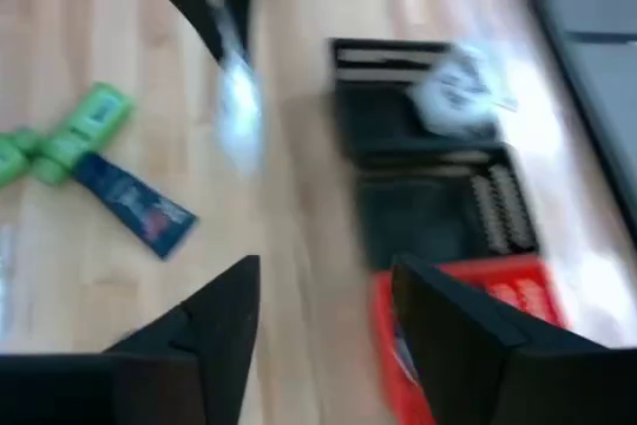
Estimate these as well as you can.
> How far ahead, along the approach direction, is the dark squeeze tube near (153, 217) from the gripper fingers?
Around 8.0 in
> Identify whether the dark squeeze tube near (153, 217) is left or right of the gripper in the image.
Left
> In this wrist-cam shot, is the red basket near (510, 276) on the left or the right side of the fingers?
Right
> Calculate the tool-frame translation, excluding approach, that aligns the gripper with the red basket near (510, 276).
6.7 in right, 4.3 in down
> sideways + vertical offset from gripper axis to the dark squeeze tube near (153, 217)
5.2 in left, 2.4 in down
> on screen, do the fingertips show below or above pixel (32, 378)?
Above
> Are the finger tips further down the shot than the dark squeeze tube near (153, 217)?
Yes
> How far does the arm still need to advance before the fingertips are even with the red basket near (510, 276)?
Around 7.5 in
